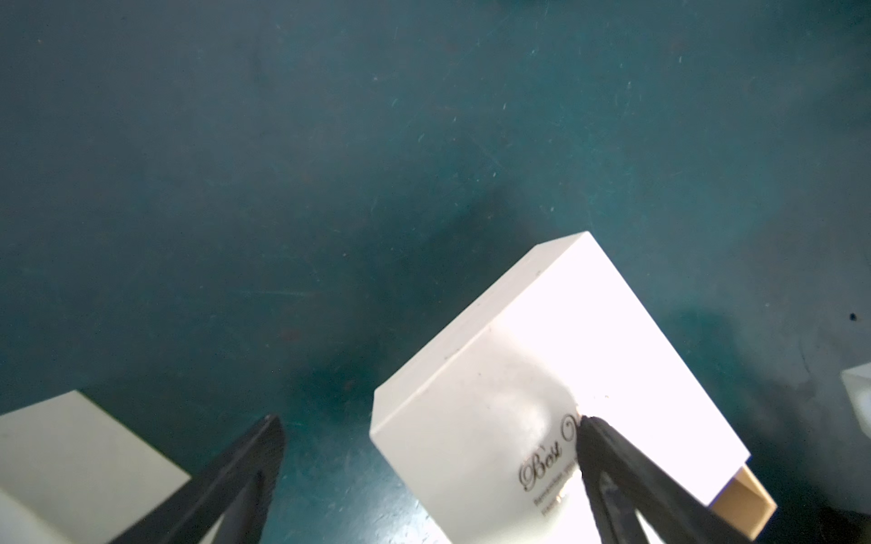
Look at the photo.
**Vertical misalignment, gripper frame, to the spot near (542, 376): how much and which way? No need to be exact.**
0.02 metres up

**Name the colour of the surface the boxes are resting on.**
The surface is dark teal green.

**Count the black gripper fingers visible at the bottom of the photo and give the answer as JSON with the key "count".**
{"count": 2}

**With respect to the gripper, is the spot near (542, 376) located on the left or on the right?**
Right

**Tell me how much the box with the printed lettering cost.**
I can't tell what the box cost from this photo.

